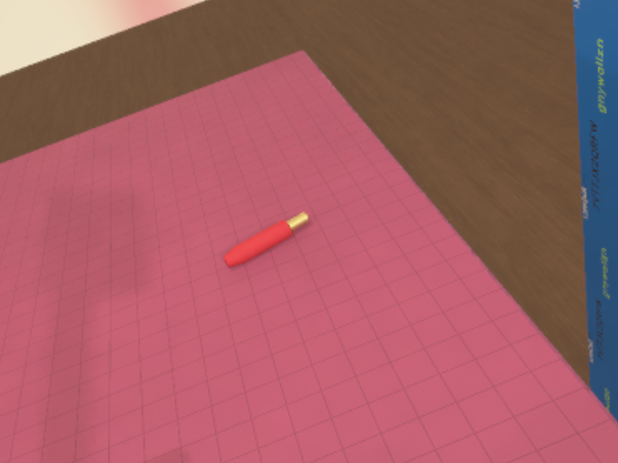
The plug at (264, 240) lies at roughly 29.5cm from the camera.
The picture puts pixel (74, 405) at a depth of 25.5cm.
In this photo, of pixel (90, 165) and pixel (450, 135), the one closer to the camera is pixel (90, 165).
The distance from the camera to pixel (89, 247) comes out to 35.0cm.
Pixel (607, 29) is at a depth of 51.5cm.
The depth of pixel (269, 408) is 22.5cm.
